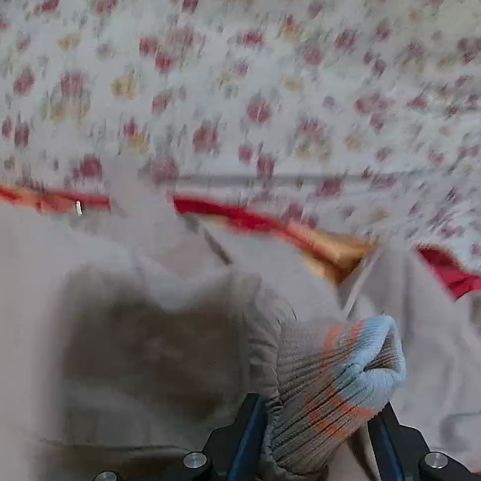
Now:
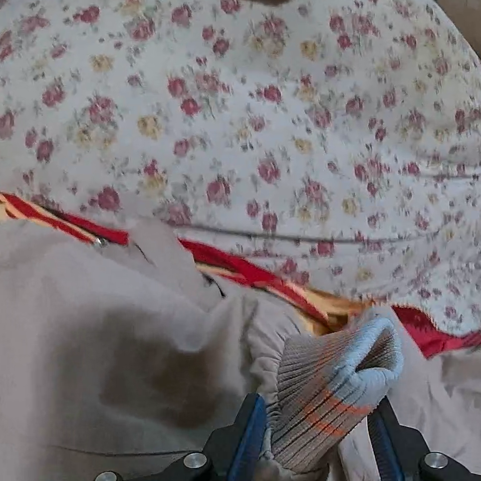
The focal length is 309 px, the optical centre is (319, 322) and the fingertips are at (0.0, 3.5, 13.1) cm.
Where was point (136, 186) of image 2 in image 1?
[116, 148]
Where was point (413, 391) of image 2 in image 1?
[440, 334]
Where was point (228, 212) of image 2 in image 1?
[218, 158]
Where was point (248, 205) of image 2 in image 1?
[240, 149]
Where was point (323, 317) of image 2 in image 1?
[335, 261]
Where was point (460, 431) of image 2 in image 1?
out of view
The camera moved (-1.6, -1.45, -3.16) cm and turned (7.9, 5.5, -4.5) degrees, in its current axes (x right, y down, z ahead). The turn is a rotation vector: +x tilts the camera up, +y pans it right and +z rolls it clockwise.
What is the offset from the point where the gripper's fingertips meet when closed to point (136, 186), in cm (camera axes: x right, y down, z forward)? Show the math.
In image 1: (116, 148)
Lens distortion: too large to triangulate
Depth by eye ≈ 23.8 cm
Right of the camera ≈ -17.7 cm
Down from the camera ≈ -13.1 cm
From the fingertips = (right, down, depth) - fingertips = (-17.7, -13.1, 23.8) - (0.0, 3.5, 13.1) = (-17.7, -16.6, 10.7) cm
If I closed now, would that point be between the fingertips? no
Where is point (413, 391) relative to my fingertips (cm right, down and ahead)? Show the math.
In image 1: (440, 334)
Lens distortion: small
Without the rotation = (440, 334) rotated by (-7.9, -5.5, 4.5) degrees = (406, 384)
Shift in x = 406 - 413 = -7 px, too small to triangulate
Depth by eye ≈ 24.3 cm
Right of the camera ≈ 7.8 cm
Down from the camera ≈ 5.7 cm
From the fingertips = (right, down, depth) - fingertips = (7.8, 5.7, 24.3) - (0.0, 3.5, 13.1) = (7.8, 2.2, 11.2) cm
If I closed now, would that point be between the fingertips? no
